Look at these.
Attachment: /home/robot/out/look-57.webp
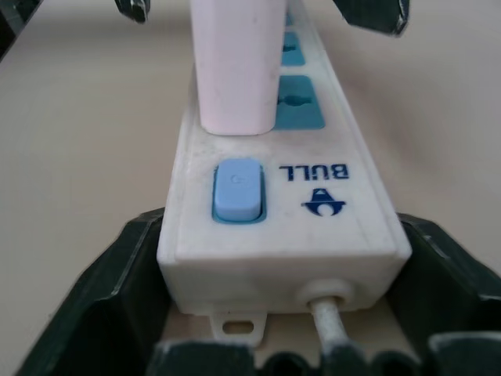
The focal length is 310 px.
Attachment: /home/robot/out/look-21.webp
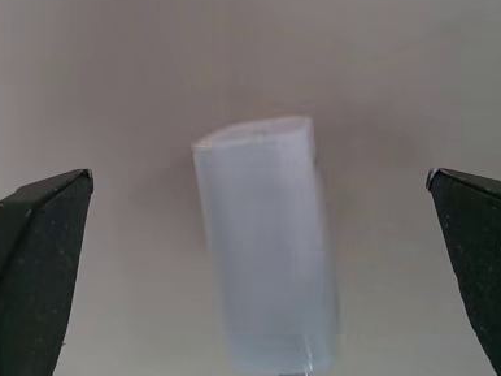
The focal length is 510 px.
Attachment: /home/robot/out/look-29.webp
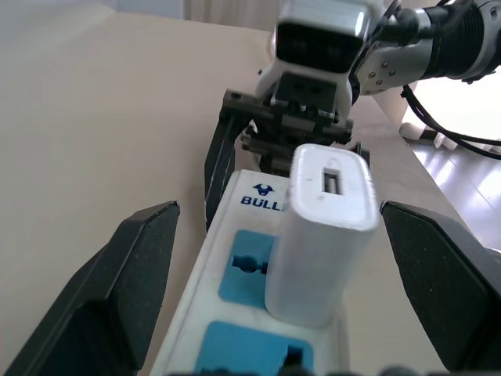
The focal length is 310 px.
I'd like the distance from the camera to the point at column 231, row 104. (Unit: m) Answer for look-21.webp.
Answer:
Relative to the camera, the point at column 231, row 104 sits at a depth of 0.113 meters.
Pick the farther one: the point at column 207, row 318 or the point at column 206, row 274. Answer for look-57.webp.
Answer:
Out of the point at column 207, row 318 and the point at column 206, row 274, the one further from the camera is the point at column 207, row 318.
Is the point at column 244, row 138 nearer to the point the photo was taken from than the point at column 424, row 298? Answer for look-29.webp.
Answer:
No
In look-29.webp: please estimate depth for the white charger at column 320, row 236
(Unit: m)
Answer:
In camera coordinates, the white charger at column 320, row 236 has a depth of 0.088 meters.
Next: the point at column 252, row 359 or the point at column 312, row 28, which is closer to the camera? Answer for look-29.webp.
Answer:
Measured from the camera, the closer of the point at column 252, row 359 and the point at column 312, row 28 is the point at column 252, row 359.
